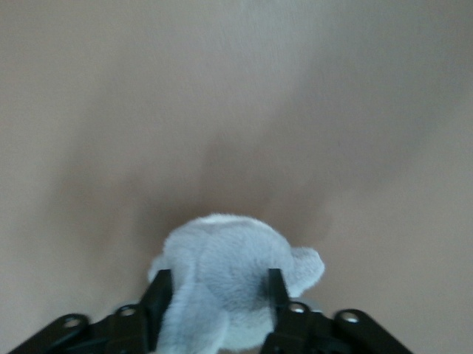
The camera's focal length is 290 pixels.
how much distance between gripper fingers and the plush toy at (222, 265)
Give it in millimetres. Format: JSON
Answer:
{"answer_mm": 17}
